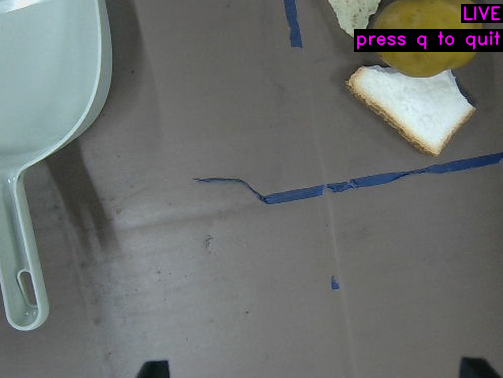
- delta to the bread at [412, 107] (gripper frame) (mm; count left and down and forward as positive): (-110, -110, +288)
